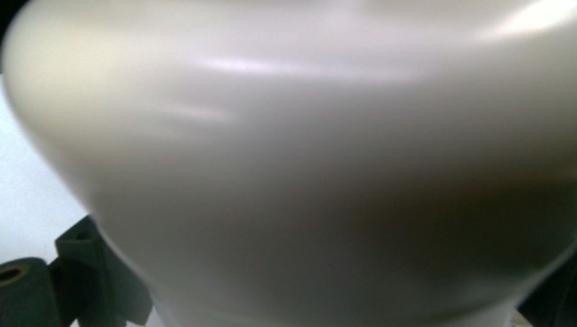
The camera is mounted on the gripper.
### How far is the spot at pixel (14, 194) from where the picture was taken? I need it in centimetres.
That's 17.5 cm.

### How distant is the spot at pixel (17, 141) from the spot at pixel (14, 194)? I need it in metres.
Best guess: 0.064 m.

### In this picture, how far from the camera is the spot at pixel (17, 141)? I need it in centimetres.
21.6 cm.

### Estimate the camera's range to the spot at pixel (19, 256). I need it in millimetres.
Estimated at 143 mm.

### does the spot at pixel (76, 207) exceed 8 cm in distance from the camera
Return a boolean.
true

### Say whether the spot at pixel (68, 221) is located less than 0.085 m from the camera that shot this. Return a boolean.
false

